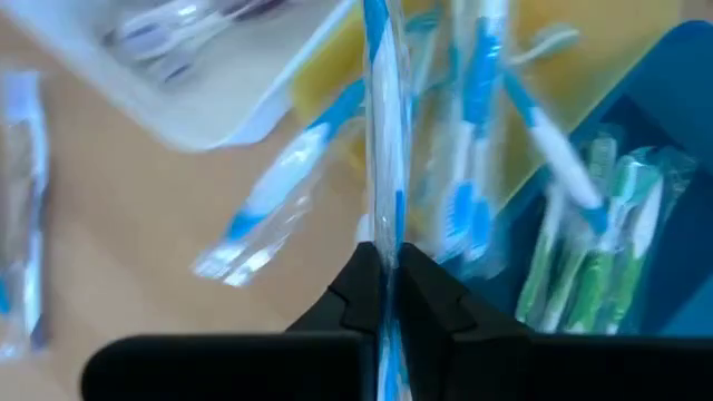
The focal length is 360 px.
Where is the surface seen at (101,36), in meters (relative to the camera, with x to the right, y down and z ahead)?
(-0.153, -0.098, 0.216)

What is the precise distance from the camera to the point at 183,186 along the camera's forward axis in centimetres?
25.0

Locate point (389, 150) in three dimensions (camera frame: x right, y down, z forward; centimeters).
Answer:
(1.1, -1.5, 11.5)

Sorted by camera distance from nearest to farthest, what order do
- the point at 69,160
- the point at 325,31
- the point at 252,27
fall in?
1. the point at 325,31
2. the point at 252,27
3. the point at 69,160

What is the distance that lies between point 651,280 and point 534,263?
9.1cm

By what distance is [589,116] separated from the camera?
0.652 feet

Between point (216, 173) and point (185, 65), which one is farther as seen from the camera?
point (216, 173)

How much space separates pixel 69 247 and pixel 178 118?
133mm

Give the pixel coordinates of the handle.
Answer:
(380, 236)

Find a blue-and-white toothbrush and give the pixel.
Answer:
[377, 133]

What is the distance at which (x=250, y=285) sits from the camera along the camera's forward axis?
0.841 ft

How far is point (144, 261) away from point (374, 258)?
223 millimetres

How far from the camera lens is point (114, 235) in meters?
0.25

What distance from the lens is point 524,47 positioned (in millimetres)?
243

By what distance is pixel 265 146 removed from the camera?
0.25 metres

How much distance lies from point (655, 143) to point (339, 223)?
23.3 centimetres

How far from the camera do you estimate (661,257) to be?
26.3cm

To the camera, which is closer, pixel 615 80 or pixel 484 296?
pixel 615 80

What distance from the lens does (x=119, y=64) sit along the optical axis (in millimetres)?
220
